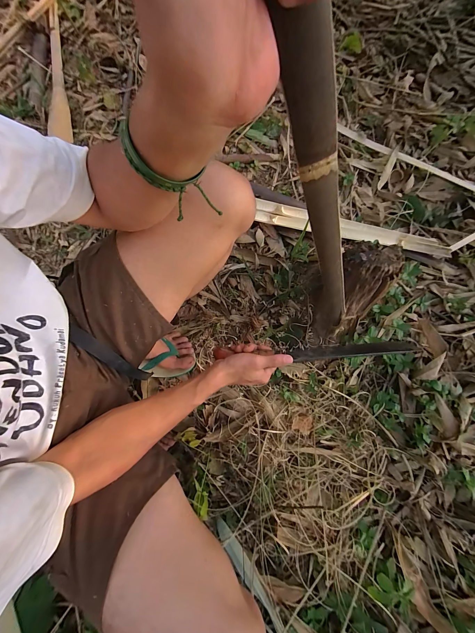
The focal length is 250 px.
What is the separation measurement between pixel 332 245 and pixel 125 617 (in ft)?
1.57

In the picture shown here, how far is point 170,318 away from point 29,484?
0.820 feet

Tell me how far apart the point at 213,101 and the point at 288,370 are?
571mm

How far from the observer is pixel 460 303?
75.0cm

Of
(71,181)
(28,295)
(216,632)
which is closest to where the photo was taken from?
(71,181)

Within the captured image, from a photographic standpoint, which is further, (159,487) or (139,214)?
(159,487)

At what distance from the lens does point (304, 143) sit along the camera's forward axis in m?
0.17

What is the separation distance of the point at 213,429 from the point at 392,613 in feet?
1.66

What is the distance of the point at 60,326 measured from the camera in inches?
14.27

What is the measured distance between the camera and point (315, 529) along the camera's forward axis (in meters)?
0.56

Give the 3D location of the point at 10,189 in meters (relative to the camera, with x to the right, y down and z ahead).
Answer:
(-0.194, -0.108, 0.212)

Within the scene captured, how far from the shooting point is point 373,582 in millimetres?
509

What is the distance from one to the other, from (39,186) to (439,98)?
145.4cm

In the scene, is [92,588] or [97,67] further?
[97,67]

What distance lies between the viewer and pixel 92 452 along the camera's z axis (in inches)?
12.93

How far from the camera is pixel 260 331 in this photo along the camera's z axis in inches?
25.79

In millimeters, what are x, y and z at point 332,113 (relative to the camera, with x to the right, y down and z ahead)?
(58, -123, 151)

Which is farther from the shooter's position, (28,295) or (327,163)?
(28,295)

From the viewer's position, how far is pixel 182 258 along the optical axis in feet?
1.15

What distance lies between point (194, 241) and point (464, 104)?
133.7 centimetres

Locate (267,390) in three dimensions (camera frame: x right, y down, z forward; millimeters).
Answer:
(77, 189, 634)

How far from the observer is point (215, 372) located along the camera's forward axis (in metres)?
0.41

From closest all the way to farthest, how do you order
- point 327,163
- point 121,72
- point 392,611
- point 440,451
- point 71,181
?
point 327,163 < point 71,181 < point 392,611 < point 440,451 < point 121,72
